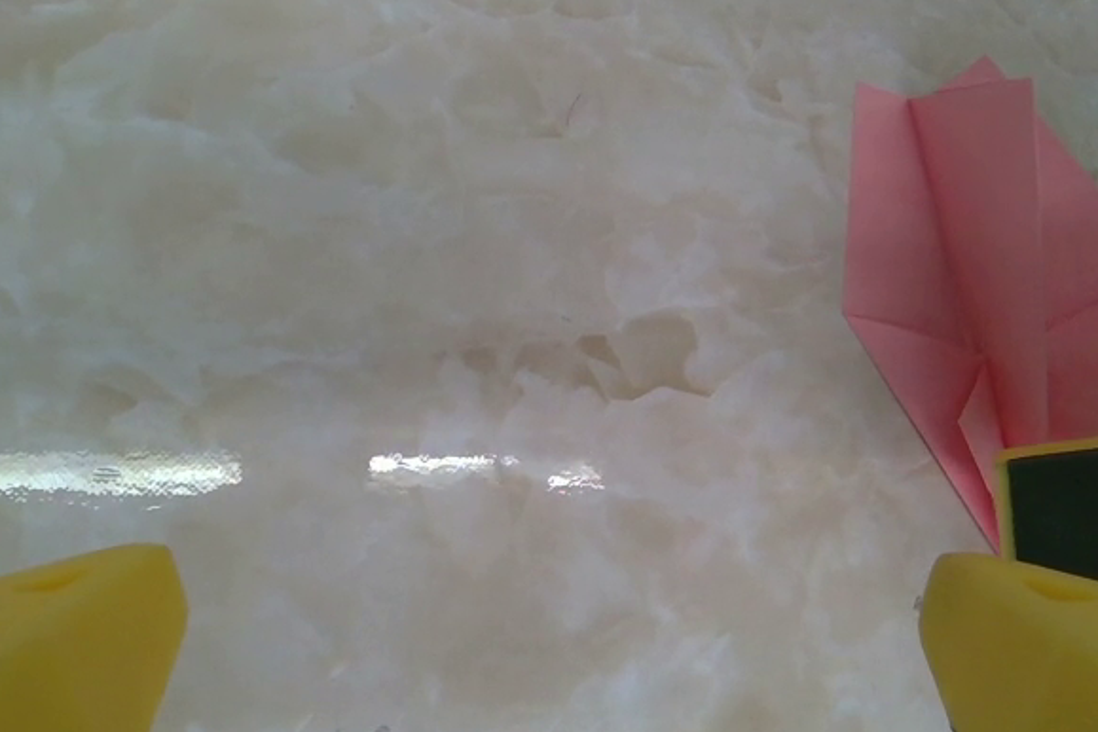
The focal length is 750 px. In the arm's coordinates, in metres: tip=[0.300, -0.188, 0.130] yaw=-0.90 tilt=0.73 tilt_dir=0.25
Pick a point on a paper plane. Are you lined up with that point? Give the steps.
Paper plane: pixel (996, 270)
Going straight down, the gripper lands at: (399, 520)
Offset right in the picture ≈ 0.201 m
Offset up in the picture ≈ 0.084 m
Picture right, in the arm's axes = (cos(yaw), sin(yaw)) = (cos(-0.90), sin(-0.90)) = (0.622, -0.783)
Picture up, in the arm's axes = (-sin(yaw), cos(yaw)) = (0.783, 0.622)
Move = offset right × picture right + offset up × picture up = 0.201 × (0.622, -0.783) + 0.084 × (0.783, 0.622) = (0.191, -0.105) m
New position = tip + move = (0.300, -0.188) + (0.191, -0.105) = (0.491, -0.293) m
Length of the move = √(0.191² + (-0.105)²) = 0.218 m
Lined up (within 0.02 m)? 0.218 ≥ 0.02, so no
